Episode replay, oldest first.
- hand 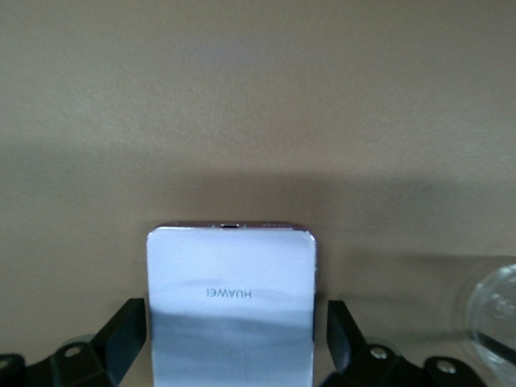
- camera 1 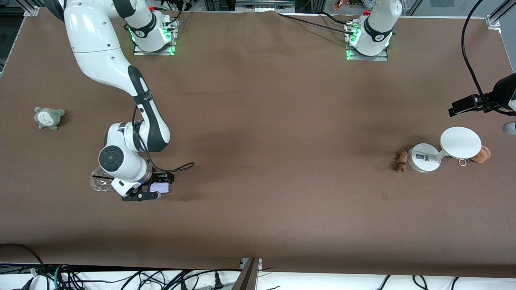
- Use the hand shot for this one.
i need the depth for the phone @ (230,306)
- 141 mm
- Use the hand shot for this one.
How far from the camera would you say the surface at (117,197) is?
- 149 mm
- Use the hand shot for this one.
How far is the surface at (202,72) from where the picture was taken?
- 143 mm
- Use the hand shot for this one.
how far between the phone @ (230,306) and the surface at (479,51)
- 163 mm
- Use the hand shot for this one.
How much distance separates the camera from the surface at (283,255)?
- 138 mm
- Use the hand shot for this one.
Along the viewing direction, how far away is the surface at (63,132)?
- 146 mm
